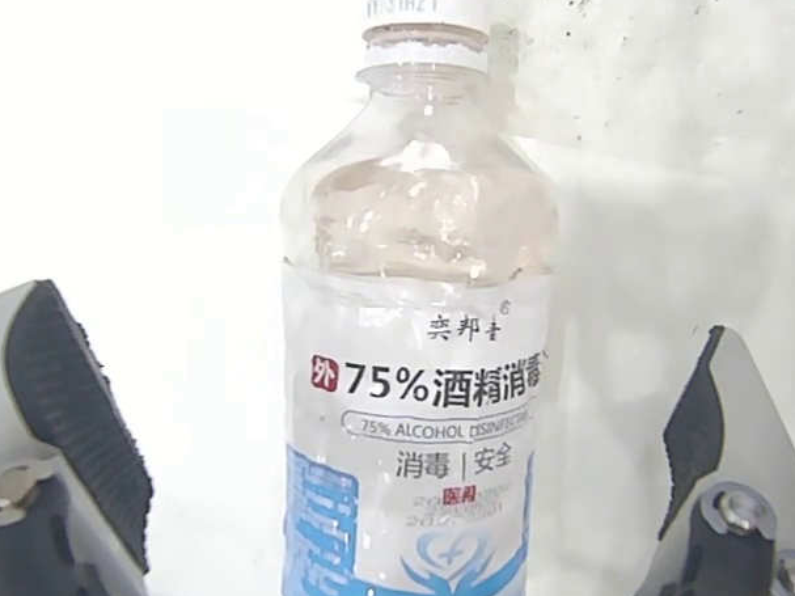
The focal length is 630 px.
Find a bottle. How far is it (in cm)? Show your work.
Pixel: (417, 227)
Edges: (285, 338), (545, 339)
Size in pixels = sqrt((545 - 285)^2 + (339 - 338)^2) = 260 px
True size ≈ 5.8 cm
Depth = focal length * true size / size in pixels = 630 * 5.8 / 260 = 14.1 cm
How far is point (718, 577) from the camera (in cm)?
8.0
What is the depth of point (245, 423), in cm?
21.3
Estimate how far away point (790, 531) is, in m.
0.090
